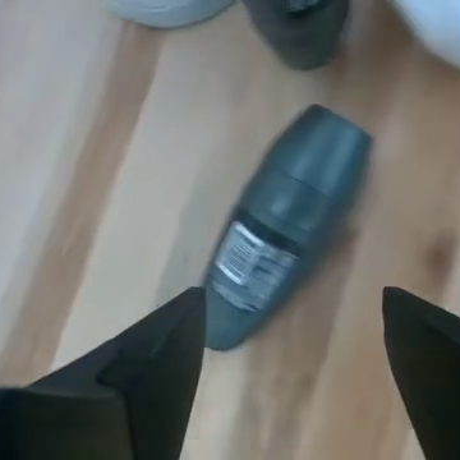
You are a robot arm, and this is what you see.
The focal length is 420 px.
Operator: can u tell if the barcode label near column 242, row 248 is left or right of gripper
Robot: Left.
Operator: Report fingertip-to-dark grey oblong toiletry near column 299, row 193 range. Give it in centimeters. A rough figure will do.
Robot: About 7 cm.
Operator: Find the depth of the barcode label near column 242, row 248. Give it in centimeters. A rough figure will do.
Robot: About 17 cm.
